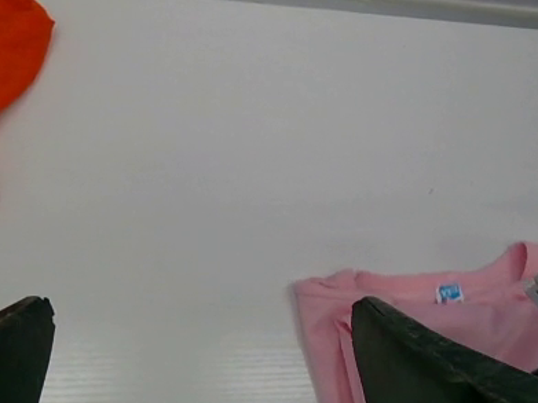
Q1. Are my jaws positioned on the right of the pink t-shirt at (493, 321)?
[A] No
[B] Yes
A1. A

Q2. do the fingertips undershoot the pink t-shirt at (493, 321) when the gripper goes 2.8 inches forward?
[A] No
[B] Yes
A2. B

